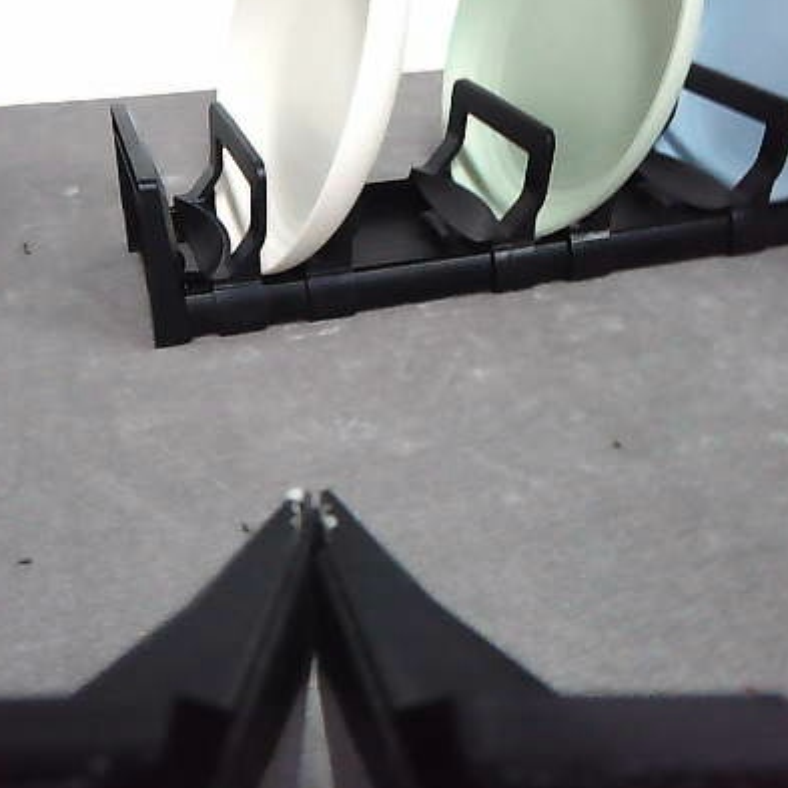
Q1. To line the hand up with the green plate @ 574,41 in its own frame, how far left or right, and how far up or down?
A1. The gripper should go 13.8 cm right and 4.9 cm up.

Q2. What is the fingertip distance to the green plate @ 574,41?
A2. That's about 43.0 cm.

